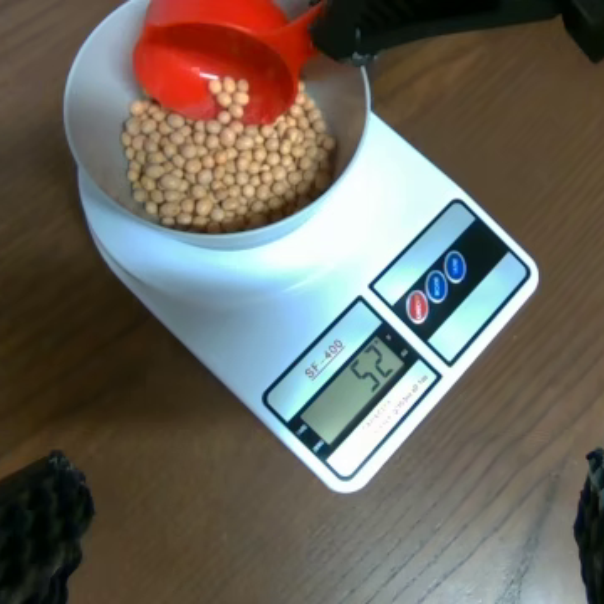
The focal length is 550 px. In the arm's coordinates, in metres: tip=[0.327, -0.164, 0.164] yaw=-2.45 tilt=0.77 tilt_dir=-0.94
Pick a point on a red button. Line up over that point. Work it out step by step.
Red button: pixel (418, 301)
Where the gripper would land: (314, 482)
Error right in the picture ≈ 0.048 m
Error up in the picture ≈ 0.085 m
Picture right, in the arm's axes = (cos(yaw), sin(yaw)) = (cos(-2.45), sin(-2.45)) = (-0.770, -0.638)
Picture up, in the arm's axes = (-sin(yaw), cos(yaw)) = (0.638, -0.770)
Move = error right · picture right + error up · picture up = 0.048 · (-0.770, -0.638) + 0.085 · (0.638, -0.770) = (0.017, -0.096) m
Target = tip + move = (0.327, -0.164) + (0.017, -0.096) = (0.344, -0.260) m
Distance to move = √(0.017² + (-0.096)²) = 0.097 m
Lined up before moving (within 0.02 m)? 0.097 ≥ 0.02, so no
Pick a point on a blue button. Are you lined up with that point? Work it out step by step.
Blue button: pixel (455, 260)
Where the gripper would land: (314, 482)
Error right in the picture ≈ 0.067 m
Error up in the picture ≈ 0.106 m
Picture right, in the arm's axes = (cos(yaw), sin(yaw)) = (cos(-2.45), sin(-2.45)) = (-0.770, -0.638)
Picture up, in the arm's axes = (-sin(yaw), cos(yaw)) = (0.638, -0.770)
Move = error right · picture right + error up · picture up = 0.067 · (-0.770, -0.638) + 0.106 · (0.638, -0.770) = (0.016, -0.124) m
Target = tip + move = (0.327, -0.164) + (0.016, -0.124) = (0.343, -0.288) m
Distance to move = √(0.016² + (-0.124)²) = 0.125 m
Lined up (within 0.02 m)? 0.125 ≥ 0.02, so no
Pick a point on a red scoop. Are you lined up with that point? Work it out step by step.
Red scoop: pixel (208, 39)
Where the gripper would land: (314, 482)
Error right in the picture ≈ -0.045 m
Error up in the picture ≈ 0.158 m
Picture right, in the arm's axes = (cos(yaw), sin(yaw)) = (cos(-2.45), sin(-2.45)) = (-0.770, -0.638)
Picture up, in the arm's axes = (-sin(yaw), cos(yaw)) = (0.638, -0.770)
Move = error right · picture right + error up · picture up = -0.045 · (-0.770, -0.638) + 0.158 · (0.638, -0.770) = (0.135, -0.093) m
Target = tip + move = (0.327, -0.164) + (0.135, -0.093) = (0.462, -0.257) m
Distance to move = √(0.135² + (-0.093)²) = 0.164 m
Lined up (within 0.02 m)? 0.164 ≥ 0.02, so no
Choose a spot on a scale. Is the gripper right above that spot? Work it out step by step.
Scale: pixel (339, 319)
Where the gripper would land: (314, 482)
Error right in the picture ≈ 0.010 m
Error up in the picture ≈ 0.073 m
Picture right, in the arm's axes = (cos(yaw), sin(yaw)) = (cos(-2.45), sin(-2.45)) = (-0.770, -0.638)
Picture up, in the arm's axes = (-sin(yaw), cos(yaw)) = (0.638, -0.770)
Move = error right · picture right + error up · picture up = 0.010 · (-0.770, -0.638) + 0.073 · (0.638, -0.770) = (0.039, -0.063) m
Target = tip + move = (0.327, -0.164) + (0.039, -0.063) = (0.366, -0.227) m
Distance to move = √(0.039² + (-0.063)²) = 0.074 m
Lined up (within 0.02 m)? 0.074 ≥ 0.02, so no
